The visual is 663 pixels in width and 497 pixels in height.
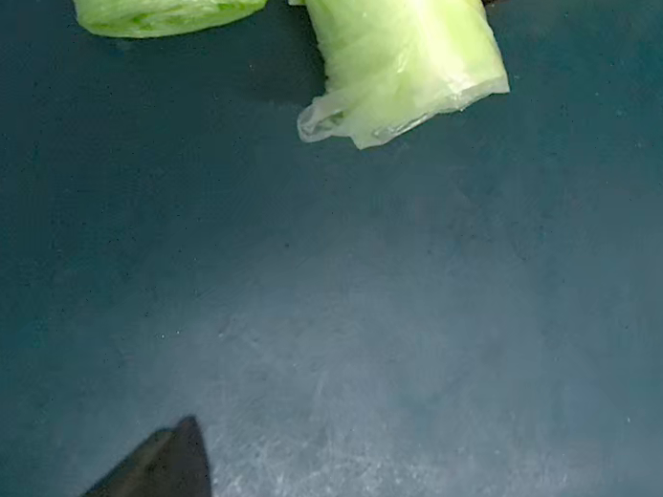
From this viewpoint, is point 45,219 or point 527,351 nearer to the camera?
point 45,219

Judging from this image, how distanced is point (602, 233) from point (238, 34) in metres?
0.164

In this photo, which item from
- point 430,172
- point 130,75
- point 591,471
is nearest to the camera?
point 130,75

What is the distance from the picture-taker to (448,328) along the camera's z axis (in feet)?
0.820

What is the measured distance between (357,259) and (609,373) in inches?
4.72

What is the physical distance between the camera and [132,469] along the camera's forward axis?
9.5cm

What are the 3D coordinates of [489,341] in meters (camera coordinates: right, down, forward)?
(0.062, 0.034, 0.254)

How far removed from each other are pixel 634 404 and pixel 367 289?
0.424ft

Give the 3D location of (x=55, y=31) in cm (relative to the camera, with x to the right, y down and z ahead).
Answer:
(-8.2, -6.4, 21.5)

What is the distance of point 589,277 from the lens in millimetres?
263

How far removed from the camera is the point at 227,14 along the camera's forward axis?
196 millimetres

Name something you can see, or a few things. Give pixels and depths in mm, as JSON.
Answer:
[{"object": "desk", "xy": [583, 199], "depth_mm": 261}]

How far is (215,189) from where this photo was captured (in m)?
0.229

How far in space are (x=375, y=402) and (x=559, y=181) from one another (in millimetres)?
107

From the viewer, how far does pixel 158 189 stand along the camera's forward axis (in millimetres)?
225

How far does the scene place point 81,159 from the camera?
0.220 m

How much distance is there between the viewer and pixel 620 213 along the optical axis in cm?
26.5

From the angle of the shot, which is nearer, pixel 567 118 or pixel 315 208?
pixel 315 208
